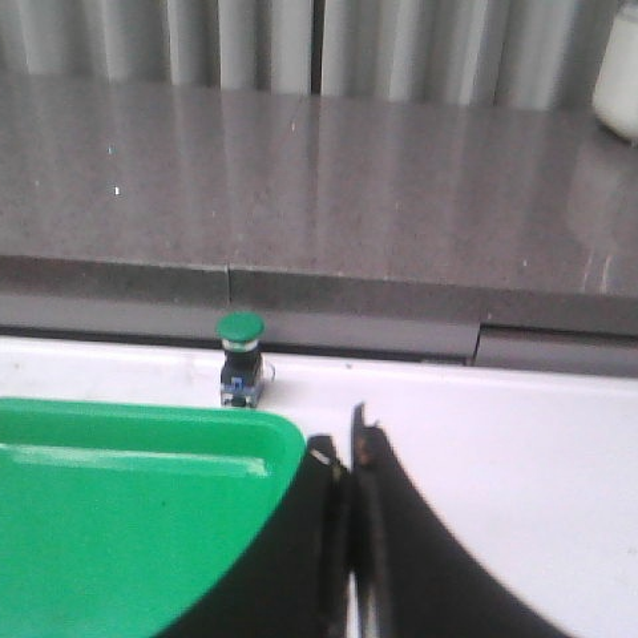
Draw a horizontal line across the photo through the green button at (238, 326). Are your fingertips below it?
Yes
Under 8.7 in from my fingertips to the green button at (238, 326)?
No
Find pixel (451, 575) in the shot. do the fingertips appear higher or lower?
Higher
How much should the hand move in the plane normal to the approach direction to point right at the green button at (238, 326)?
3.3 in to the left, then 5.0 in down
